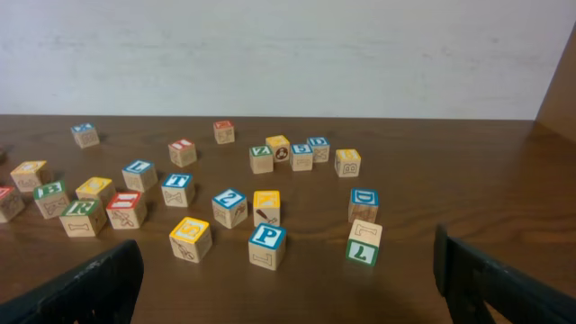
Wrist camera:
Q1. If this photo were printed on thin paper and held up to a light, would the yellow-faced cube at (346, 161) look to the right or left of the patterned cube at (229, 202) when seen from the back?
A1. Left

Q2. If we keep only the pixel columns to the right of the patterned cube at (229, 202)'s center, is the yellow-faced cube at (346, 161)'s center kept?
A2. Yes

